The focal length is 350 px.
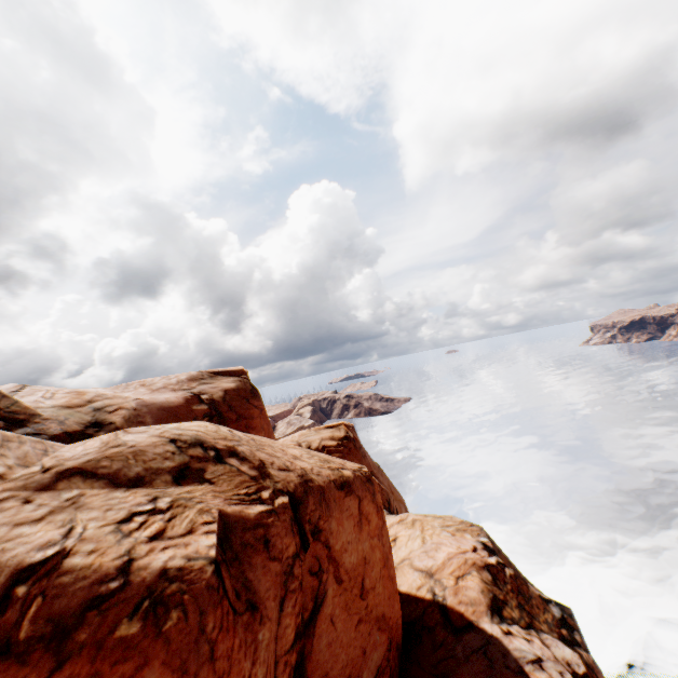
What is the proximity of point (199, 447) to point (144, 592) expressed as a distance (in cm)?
539

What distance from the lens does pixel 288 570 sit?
961 cm

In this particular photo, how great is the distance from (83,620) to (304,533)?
644 cm

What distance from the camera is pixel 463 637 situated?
1505 centimetres

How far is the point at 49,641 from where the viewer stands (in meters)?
5.64

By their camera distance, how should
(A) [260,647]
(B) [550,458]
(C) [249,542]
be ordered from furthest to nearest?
(B) [550,458] > (C) [249,542] > (A) [260,647]

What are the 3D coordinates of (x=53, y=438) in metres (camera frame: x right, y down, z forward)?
(-9.61, 3.40, 11.65)

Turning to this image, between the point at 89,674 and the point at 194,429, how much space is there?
8073mm

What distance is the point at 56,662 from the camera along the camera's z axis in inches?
215

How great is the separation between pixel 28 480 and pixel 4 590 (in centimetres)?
328

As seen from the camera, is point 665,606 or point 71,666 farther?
point 665,606

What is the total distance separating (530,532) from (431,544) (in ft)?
111

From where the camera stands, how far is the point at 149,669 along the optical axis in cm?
567

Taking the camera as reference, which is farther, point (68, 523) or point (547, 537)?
point (547, 537)

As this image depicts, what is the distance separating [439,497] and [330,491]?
52227 mm

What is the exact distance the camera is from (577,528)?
1686 inches

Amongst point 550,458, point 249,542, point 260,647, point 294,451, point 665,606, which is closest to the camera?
point 260,647

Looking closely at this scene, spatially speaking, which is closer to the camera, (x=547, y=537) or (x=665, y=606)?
(x=665, y=606)

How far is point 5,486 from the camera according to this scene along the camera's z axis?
8.27 m

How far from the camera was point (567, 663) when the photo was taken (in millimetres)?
14152

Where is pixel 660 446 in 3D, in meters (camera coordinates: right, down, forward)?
(55.07, 18.61, 59.09)

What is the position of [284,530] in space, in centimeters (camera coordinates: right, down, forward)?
(-156, 550, 987)

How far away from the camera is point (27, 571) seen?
249 inches
